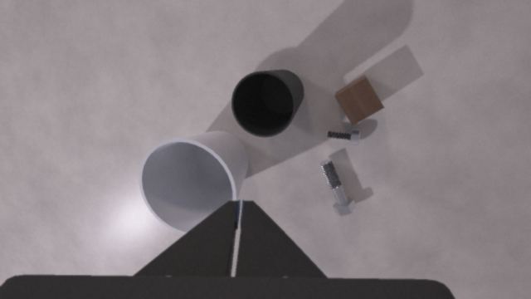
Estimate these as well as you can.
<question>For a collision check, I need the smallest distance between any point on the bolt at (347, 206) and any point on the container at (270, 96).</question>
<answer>0.05 m</answer>
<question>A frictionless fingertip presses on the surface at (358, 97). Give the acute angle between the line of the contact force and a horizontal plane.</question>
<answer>90°</answer>
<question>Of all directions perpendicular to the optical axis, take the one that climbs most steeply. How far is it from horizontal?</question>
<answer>22°</answer>
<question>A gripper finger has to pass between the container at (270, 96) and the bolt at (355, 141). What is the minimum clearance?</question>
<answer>0.03 m</answer>
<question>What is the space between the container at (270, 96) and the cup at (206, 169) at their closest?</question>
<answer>0.03 m</answer>
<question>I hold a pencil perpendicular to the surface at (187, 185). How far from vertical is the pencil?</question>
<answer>80°</answer>
